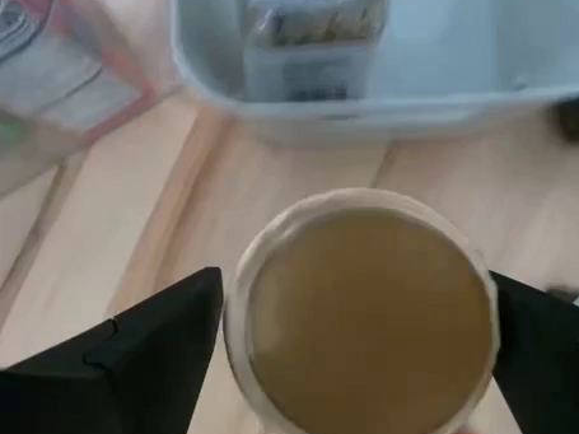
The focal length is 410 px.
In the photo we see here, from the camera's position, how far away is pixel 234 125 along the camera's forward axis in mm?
207

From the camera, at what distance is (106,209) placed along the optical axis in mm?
209

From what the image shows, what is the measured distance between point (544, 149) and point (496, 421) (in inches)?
5.21

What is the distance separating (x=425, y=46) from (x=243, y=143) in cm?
10.1

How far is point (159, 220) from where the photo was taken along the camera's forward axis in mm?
207

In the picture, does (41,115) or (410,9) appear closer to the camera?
(41,115)

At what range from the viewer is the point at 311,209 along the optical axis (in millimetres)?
91

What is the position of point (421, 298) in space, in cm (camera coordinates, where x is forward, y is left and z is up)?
(8.7, -2.9, -1.8)

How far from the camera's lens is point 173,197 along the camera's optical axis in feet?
0.678

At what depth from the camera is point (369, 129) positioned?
6.77 inches

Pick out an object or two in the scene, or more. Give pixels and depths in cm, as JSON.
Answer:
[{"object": "tan lid", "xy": [362, 311], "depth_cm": 8.8}]

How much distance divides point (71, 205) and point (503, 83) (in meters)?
0.217

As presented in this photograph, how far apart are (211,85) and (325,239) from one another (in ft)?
0.316

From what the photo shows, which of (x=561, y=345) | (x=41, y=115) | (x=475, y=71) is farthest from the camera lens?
(x=475, y=71)

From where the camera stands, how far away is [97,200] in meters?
0.210

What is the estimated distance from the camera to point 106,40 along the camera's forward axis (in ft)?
0.587

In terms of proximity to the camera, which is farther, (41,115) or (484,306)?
(41,115)

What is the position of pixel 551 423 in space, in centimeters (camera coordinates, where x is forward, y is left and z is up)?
(7.3, -4.8, -3.8)
